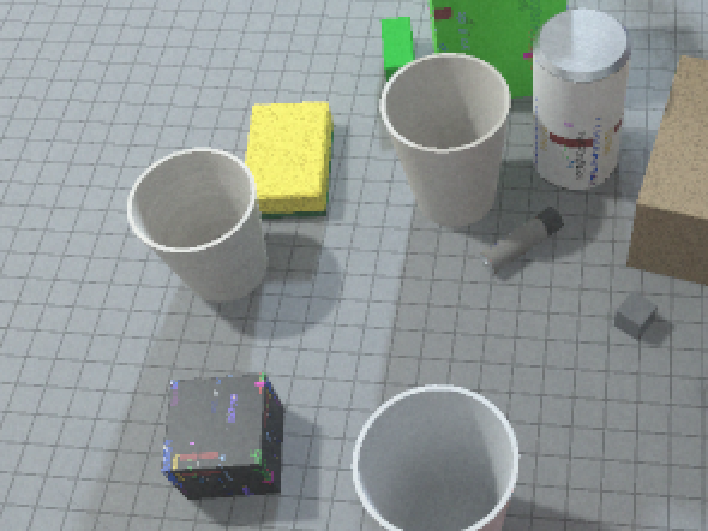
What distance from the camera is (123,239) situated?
0.753 m

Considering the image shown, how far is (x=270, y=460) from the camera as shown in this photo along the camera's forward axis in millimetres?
597

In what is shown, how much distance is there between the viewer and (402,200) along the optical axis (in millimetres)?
733

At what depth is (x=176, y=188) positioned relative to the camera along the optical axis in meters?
0.694

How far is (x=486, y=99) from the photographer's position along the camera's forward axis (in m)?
0.678

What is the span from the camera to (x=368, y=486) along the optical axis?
50.9 centimetres

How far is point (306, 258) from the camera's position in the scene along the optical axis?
0.717 meters

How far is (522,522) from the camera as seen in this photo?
0.577 metres

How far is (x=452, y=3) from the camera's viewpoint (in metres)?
0.690
